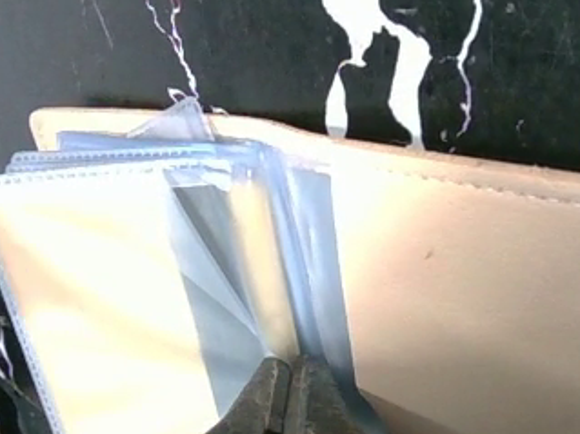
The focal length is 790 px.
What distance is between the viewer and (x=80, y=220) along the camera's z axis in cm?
14.7

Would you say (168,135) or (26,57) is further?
(26,57)

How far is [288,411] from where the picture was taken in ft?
0.368

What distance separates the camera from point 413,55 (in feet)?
0.357

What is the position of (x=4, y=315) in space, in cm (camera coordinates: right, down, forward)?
(-10.4, 3.6, 29.1)

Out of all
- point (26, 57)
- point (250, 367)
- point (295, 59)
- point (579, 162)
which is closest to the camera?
point (579, 162)

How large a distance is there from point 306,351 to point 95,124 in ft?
0.237

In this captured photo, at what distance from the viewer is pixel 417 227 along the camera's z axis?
0.351 ft

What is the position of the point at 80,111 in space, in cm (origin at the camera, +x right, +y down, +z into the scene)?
(-4.6, -2.3, 18.0)

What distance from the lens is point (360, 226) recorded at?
0.379 ft

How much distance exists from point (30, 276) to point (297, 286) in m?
0.054

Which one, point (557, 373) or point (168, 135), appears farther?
point (168, 135)

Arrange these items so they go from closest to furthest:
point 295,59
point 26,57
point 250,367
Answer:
1. point 295,59
2. point 250,367
3. point 26,57

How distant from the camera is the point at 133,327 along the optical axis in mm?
154

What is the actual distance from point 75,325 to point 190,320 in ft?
0.078

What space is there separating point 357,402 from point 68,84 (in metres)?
0.104

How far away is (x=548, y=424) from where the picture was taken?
9.9 centimetres

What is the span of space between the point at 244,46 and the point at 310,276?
4.0cm

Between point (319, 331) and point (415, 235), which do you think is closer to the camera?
point (415, 235)

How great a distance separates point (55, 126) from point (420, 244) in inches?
4.47

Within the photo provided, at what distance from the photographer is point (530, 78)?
0.097m

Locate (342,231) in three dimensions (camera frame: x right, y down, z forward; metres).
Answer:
(0.008, 0.002, 0.119)

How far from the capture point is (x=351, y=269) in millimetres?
120
